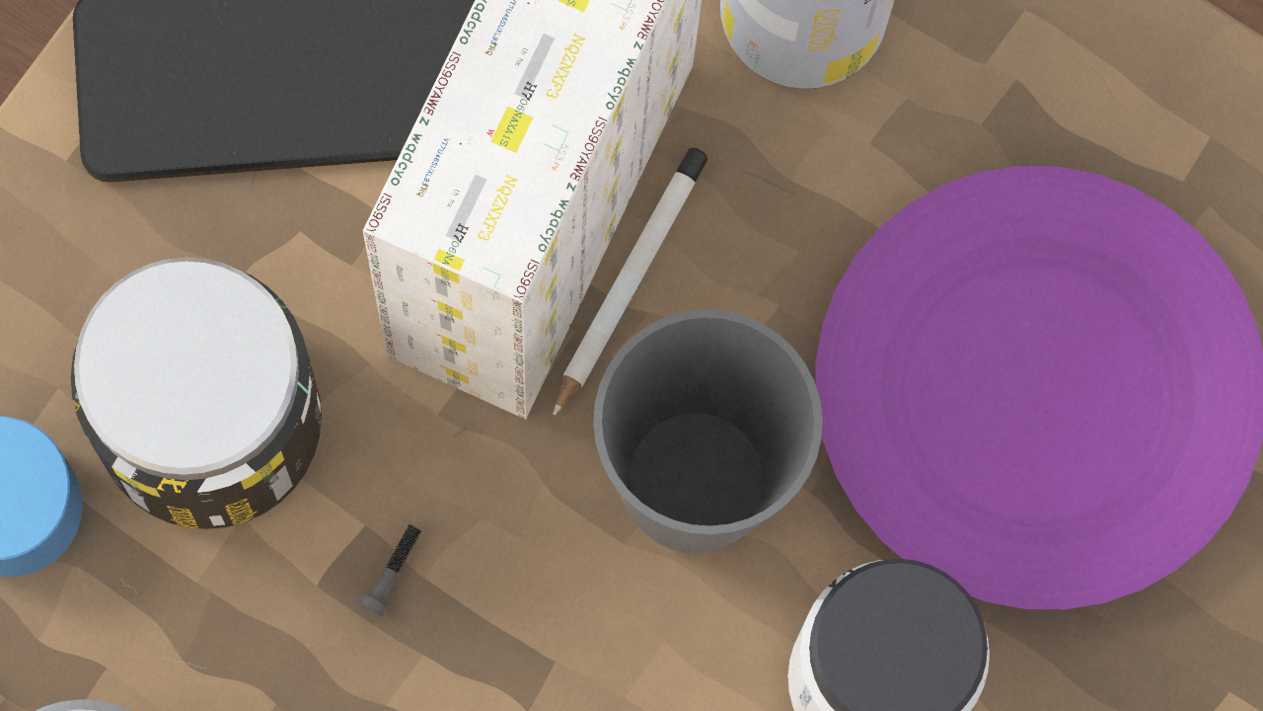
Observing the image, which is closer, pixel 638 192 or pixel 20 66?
pixel 638 192

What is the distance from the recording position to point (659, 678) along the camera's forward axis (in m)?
1.427

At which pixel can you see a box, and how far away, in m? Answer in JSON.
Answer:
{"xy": [520, 184], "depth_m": 1.264}

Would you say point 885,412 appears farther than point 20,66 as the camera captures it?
No

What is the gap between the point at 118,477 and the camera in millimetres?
1377

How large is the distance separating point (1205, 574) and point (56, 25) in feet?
2.974

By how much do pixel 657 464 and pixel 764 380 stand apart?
0.260ft

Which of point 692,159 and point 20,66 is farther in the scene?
point 20,66

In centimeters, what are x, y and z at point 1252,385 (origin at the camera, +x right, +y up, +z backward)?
(23.7, -1.1, -143.8)

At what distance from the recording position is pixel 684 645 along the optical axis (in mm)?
1430

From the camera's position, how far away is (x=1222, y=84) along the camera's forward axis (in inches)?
58.36

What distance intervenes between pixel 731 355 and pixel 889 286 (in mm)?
100

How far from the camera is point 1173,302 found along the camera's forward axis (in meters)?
1.452

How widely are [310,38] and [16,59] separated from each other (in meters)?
0.679

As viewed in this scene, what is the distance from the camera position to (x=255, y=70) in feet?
4.810

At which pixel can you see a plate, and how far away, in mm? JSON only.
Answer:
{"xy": [1041, 386], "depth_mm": 1450}

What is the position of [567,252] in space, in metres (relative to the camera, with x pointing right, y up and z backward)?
(-0.022, 0.036, -1.324)

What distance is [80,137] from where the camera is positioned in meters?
1.460

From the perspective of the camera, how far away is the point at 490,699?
142.4cm
